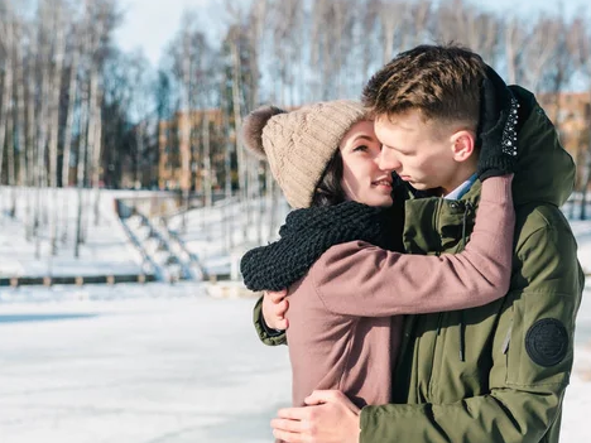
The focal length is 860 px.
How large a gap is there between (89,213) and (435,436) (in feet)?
121

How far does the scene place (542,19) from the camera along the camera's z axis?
34553 millimetres

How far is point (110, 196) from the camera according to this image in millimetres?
38700

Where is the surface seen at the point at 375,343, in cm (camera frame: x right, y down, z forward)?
(17, 26, 179)

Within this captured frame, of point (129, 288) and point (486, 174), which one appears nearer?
point (486, 174)

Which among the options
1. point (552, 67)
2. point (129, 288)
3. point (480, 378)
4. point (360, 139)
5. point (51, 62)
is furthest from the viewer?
point (552, 67)

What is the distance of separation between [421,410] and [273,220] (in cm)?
2851

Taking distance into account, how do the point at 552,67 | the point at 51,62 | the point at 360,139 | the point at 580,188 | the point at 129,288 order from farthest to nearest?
the point at 580,188 → the point at 552,67 → the point at 51,62 → the point at 129,288 → the point at 360,139

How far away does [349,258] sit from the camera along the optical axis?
5.82ft

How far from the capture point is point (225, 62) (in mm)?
41551

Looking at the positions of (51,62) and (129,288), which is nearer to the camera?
(129,288)

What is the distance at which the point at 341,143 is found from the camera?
2084 millimetres

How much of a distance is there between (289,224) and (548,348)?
0.69 meters

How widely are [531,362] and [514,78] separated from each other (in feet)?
113

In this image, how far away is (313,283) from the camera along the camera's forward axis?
1.83 metres

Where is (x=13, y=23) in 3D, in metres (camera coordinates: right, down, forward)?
(-10.08, -7.08, 30.89)

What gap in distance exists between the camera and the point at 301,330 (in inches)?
74.8

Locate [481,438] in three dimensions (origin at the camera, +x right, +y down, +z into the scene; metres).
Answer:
(0.34, 0.39, 1.56)

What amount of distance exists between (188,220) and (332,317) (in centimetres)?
3572

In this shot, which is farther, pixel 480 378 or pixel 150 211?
pixel 150 211

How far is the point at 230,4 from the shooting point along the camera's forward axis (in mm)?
32072

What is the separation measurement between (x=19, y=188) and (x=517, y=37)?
2147 cm

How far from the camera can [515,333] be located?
61.6 inches
